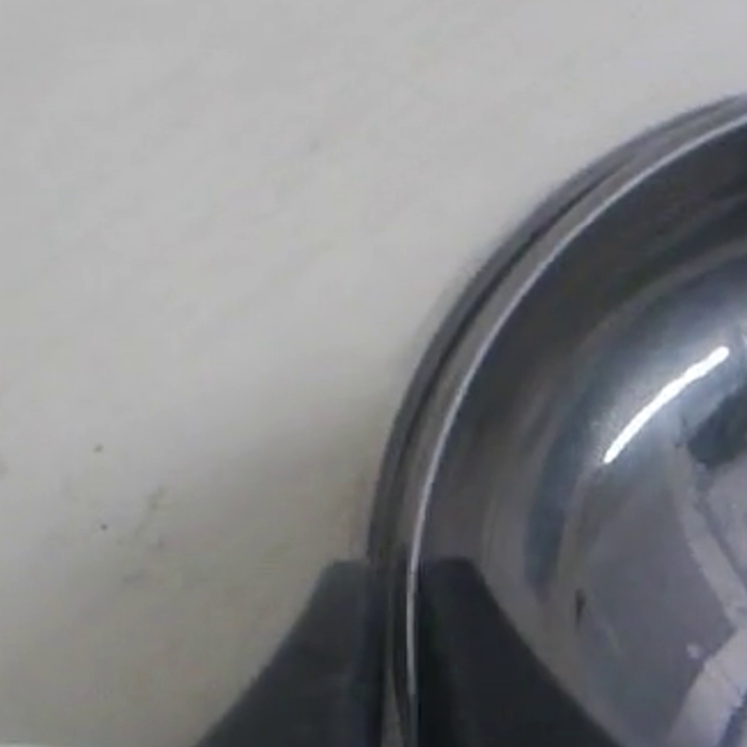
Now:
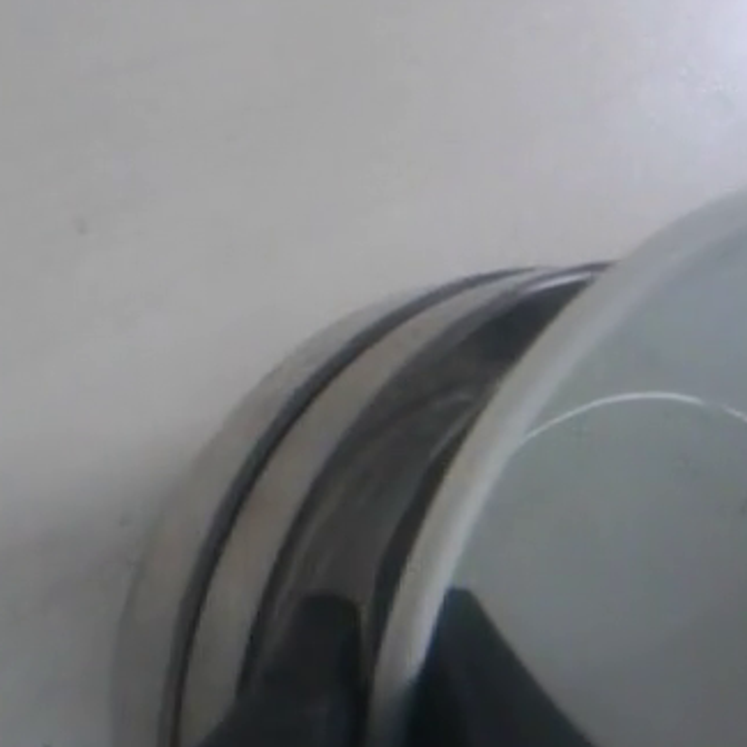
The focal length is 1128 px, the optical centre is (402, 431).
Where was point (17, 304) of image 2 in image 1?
[267, 233]
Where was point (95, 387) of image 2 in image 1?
[351, 300]
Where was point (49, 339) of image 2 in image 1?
[301, 261]
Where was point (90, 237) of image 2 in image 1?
[325, 154]
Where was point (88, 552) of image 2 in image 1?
[368, 460]
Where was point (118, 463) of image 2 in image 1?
[384, 370]
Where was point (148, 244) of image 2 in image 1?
[382, 148]
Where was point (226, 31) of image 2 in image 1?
out of view
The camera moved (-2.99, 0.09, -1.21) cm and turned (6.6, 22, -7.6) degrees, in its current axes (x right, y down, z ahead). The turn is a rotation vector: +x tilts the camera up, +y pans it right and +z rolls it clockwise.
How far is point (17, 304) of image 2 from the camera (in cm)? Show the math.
Same point in image 1: (267, 233)
Lens distortion: small
Without the rotation = (267, 233) rotated by (-6.6, -22, 7.6) degrees = (-188, 301)
Disparity in x = -188 - 17 = -205 px
Pixels from centre = -188 - 402 = -590 px
Depth = (focal length * move right - pixels from centre * move ahead) / disparity = (1128 * (-2.99) - (-590) * (-1.21)) / (-205) = (-3372.72 - 713.9) / (-205) = -4086.62 / (-205) = 19.9 cm
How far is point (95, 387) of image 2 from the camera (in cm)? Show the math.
Same point in image 1: (351, 300)
Lens distortion: small
Without the rotation = (351, 300) rotated by (-6.6, -22, 7.6) degrees = (-100, 389)
Disparity in x = -100 - 95 = -195 px
Pixels from centre = -100 - 402 = -502 px
Depth = (focal length * move right - pixels from centre * move ahead) / disparity = (1128 * (-2.99) - (-502) * (-1.21)) / (-195) = (-3372.72 - 607.42) / (-195) = -3980.14 / (-195) = 20.4 cm
